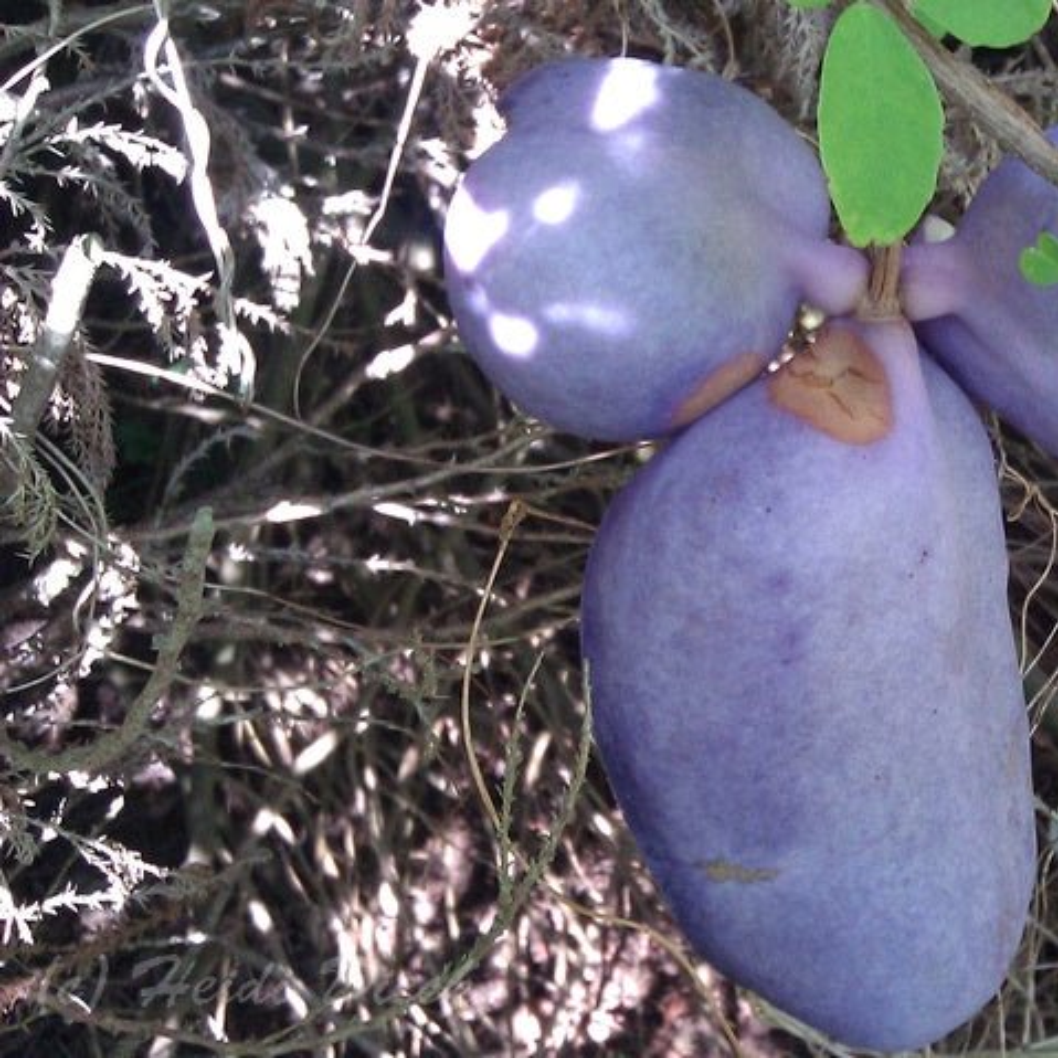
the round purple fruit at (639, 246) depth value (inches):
14.4
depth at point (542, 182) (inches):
14.6
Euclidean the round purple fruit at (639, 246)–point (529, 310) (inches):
0.7
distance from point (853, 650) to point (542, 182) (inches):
3.1
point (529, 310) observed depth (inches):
14.5
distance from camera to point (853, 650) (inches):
14.7
